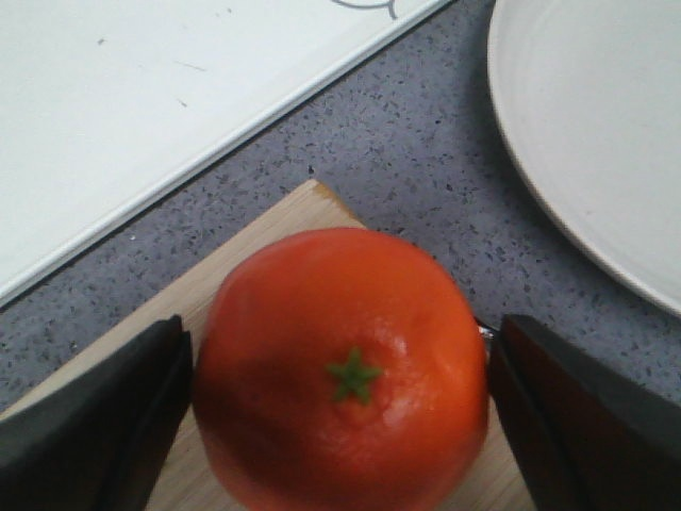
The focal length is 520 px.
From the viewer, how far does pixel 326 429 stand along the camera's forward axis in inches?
3.65

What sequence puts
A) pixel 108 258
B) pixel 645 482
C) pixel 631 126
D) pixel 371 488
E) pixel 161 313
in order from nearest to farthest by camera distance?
pixel 645 482
pixel 371 488
pixel 161 313
pixel 108 258
pixel 631 126

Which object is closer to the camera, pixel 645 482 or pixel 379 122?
pixel 645 482

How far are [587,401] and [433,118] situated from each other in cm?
14.4

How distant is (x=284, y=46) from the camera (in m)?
0.213

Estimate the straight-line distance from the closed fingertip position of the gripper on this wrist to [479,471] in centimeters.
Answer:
5.8

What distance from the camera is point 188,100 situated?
0.663ft

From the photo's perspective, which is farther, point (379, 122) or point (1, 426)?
point (379, 122)

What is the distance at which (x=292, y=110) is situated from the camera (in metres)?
0.204

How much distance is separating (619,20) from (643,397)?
0.193 m

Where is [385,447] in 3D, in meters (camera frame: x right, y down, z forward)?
(0.008, 0.038, 0.093)

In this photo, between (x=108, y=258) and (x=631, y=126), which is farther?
(x=631, y=126)

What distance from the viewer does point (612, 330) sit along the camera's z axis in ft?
0.575

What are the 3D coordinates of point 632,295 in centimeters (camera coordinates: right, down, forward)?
(9.9, 2.1, 18.0)

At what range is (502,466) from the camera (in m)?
0.146

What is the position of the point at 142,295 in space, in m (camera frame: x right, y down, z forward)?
(-0.066, 0.020, 0.175)

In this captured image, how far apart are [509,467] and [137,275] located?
12.9 centimetres

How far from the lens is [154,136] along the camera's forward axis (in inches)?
7.70

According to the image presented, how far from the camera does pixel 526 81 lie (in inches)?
7.98

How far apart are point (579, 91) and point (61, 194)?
197mm

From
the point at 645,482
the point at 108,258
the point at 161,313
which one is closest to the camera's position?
the point at 645,482

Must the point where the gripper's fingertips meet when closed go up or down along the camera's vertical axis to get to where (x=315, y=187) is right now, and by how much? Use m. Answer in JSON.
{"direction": "up", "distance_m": 0.048}

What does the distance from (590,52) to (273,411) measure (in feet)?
0.635

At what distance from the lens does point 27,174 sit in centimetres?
18.9

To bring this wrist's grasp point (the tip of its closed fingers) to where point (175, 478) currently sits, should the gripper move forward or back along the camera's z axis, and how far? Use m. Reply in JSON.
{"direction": "forward", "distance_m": 0.026}

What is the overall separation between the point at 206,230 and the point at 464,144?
0.101 m

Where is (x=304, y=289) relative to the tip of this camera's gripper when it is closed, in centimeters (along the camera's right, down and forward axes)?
(-0.7, -2.2, -1.3)
